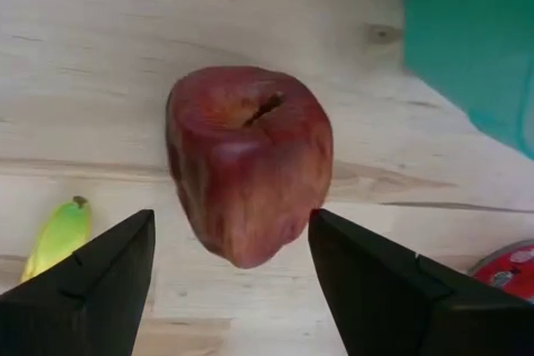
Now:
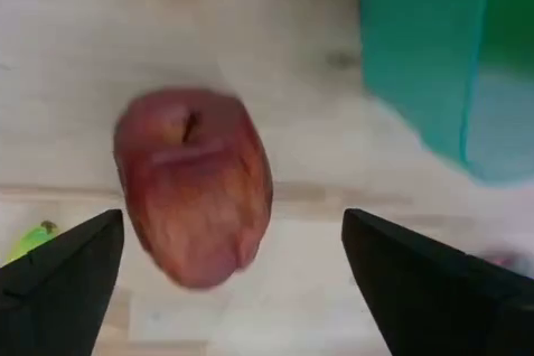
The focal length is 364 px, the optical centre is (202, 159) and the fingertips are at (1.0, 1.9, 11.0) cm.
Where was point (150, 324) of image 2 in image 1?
[175, 300]
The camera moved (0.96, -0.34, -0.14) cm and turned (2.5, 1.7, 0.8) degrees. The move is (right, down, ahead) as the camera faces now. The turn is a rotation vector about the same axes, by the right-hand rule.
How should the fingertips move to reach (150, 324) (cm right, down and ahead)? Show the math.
In image 1: (175, 300)
Lens distortion: small
Corrected for the turn = (175, 300) rotated by (-2.5, -1.7, -0.8) degrees = (166, 319)
Disparity in x = 166 - 150 = 16 px
Pixels from centre = 166 - 202 = -36 px
Depth = (focal length × move right - pixels from centre × move ahead) / disparity = (364 × 0.96 - (-36) × (-0.14)) / 16 = (349.44 - 5.04) / 16 = 344.4 / 16 = 21.5 cm
Right of the camera = (x - centre x) × depth / focal length = (150 - 202) × 21.5 / 364 = -3.1 cm
Down from the camera = (y - centre y) × depth / focal length = (324 - 159) × 21.5 / 364 = 9.7 cm
From the fingertips = (right, down, depth) - fingertips = (-3.1, 9.7, 21.5) - (1.0, 1.9, 11.0) = (-4.1, 7.8, 10.5) cm
Between the fingers? no
